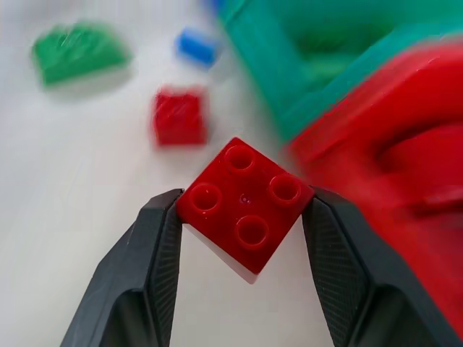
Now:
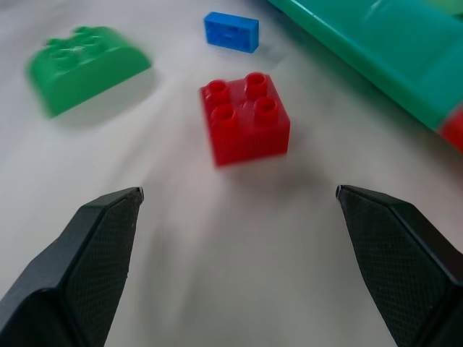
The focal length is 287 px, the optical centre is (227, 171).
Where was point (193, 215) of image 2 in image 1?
[138, 174]
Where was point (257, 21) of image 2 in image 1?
[220, 44]
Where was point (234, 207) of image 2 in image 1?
[166, 174]
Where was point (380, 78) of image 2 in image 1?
[276, 109]
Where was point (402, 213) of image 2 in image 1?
on the gripper
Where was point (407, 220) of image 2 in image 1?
on the gripper
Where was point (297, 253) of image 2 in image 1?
hidden
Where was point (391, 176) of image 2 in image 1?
hidden
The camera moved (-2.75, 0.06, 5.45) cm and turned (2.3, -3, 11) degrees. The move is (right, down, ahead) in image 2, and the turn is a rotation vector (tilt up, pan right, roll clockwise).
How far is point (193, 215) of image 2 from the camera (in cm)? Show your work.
Same point in image 1: (138, 174)
Lens distortion: small
Corrected for the turn = (138, 174) rotated by (-2.3, 3, -11) degrees = (157, 201)
Shift in x = 157 - 193 = -36 px
Pixels from centre = 157 - 227 = -70 px
Depth = (focal length * move right - pixels from centre * move ahead) / shift = (287 * (-2.75) - (-70) * 5.45) / (-36) = (-789.25 - (-381.5)) / (-36) = -407.75 / (-36) = 11.3 cm
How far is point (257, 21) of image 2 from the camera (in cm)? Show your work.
Same point in image 1: (220, 44)
Lens distortion: small
Corrected for the turn = (220, 44) rotated by (-2.3, 3, -11) degrees = (212, 60)
Shift in x = 212 - 257 = -45 px
Pixels from centre = 212 - 227 = -15 px
Depth = (focal length * move right - pixels from centre * move ahead) / shift = (287 * (-2.75) - (-15) * 5.45) / (-45) = (-789.25 - (-81.75)) / (-45) = -707.5 / (-45) = 15.7 cm
